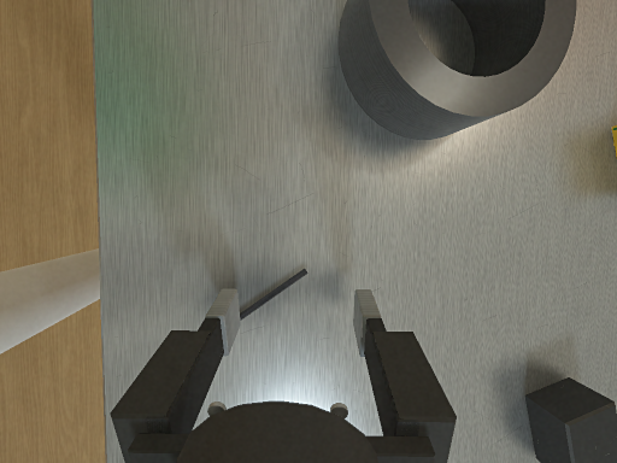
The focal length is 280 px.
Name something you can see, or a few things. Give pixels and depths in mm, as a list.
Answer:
- block [573,423]: 188 mm

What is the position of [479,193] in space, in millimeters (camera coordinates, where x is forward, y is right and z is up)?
(199, 119, 27)

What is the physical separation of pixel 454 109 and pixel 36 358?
1.441m

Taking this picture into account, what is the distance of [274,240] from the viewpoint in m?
0.177

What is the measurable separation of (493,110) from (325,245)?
4.52 inches

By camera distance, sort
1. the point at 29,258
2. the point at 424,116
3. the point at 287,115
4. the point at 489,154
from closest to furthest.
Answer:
the point at 424,116 < the point at 287,115 < the point at 489,154 < the point at 29,258

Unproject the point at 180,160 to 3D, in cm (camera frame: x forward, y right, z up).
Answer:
(16.4, -7.4, 4.1)

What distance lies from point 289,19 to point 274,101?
4.9cm

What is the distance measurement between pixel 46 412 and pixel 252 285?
1.389 meters

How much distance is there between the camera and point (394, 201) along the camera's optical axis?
188mm

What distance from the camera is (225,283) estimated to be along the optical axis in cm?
17.3

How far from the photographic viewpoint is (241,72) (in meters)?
0.166

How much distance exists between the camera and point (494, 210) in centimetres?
20.2

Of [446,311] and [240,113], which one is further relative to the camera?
[446,311]

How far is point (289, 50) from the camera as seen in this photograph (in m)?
0.170

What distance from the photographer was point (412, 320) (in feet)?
0.647

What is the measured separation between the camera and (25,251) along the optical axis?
97.5cm

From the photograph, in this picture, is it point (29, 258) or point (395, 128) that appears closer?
point (395, 128)
